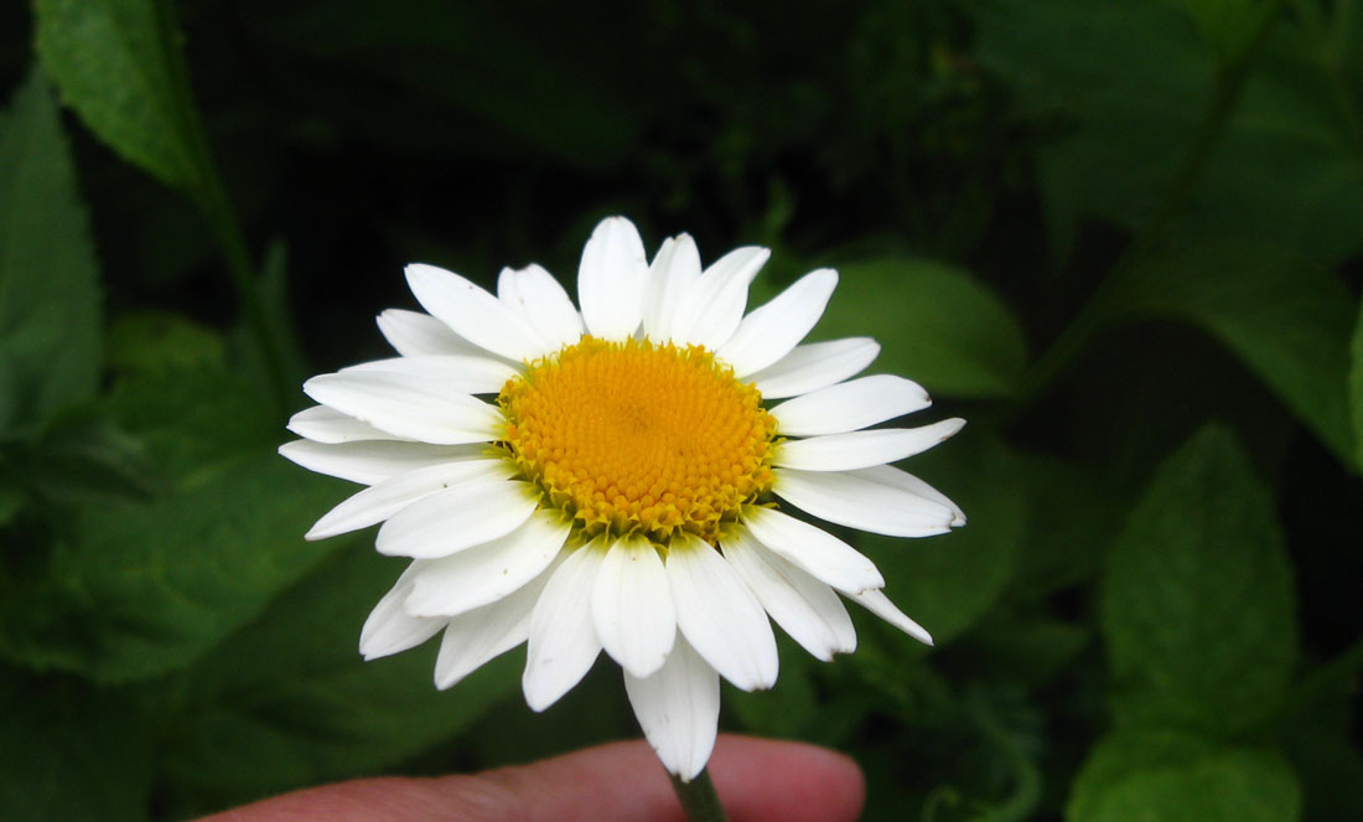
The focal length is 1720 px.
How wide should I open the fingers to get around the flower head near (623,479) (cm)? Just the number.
5.7
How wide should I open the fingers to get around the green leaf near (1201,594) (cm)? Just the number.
2.1
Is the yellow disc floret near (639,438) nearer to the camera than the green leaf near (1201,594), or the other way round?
yellow disc floret
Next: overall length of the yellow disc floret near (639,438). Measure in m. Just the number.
0.024
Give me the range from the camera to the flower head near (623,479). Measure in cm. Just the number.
14.5
